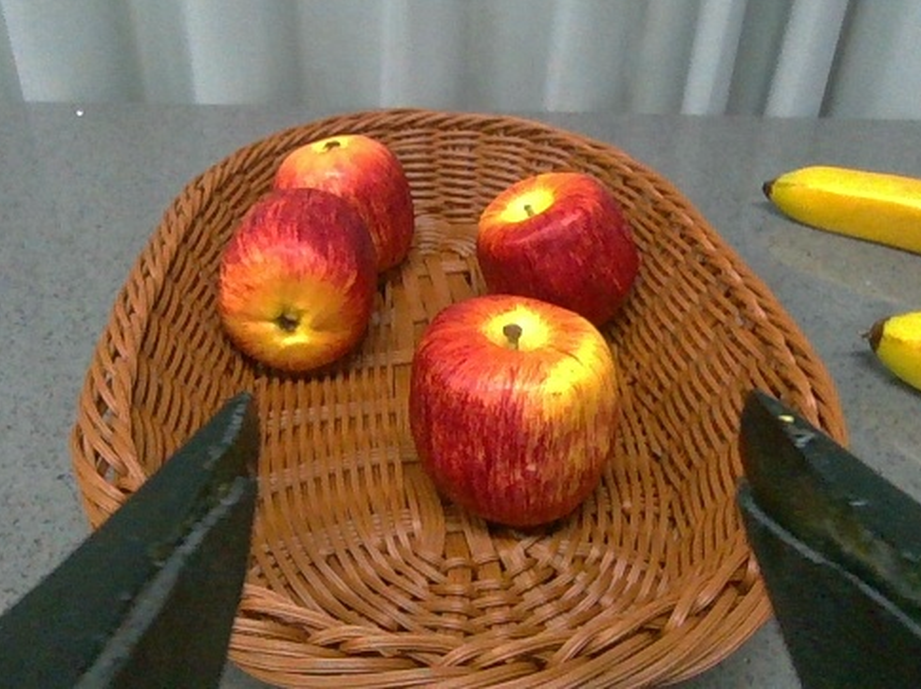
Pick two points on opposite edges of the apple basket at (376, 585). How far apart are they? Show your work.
Physical size: about 23.1 cm
Edges: (80, 401), (836, 396)
Size in pixels = sqrt((836 - 80)^2 + (401 - 396)^2) = 756 px
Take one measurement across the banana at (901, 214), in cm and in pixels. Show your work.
Physical size: about 4.1 cm
Edges: (892, 245), (913, 179)
Size in pixels = sqrt((913 - 892)^2 + (245 - 179)^2) = 69 px
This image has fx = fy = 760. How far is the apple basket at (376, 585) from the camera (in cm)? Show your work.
Distance from the camera = focal length * physical size / size in pixels = 760 * 23.1 / 756 = 23.2 cm
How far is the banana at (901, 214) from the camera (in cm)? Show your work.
Distance from the camera = focal length * physical size / size in pixels = 760 * 4.1 / 69 = 45.2 cm
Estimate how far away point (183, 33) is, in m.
0.65
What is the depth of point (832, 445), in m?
0.09
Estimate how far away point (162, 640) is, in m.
0.07
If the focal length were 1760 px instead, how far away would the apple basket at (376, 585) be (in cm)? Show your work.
Distance from the camera = focal length * physical size / size in pixels = 1760 * 23.1 / 756 = 53.8 cm
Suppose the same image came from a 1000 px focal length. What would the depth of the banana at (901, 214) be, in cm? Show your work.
Distance from the camera = focal length * physical size / size in pixels = 1000 * 4.1 / 69 = 59.4 cm
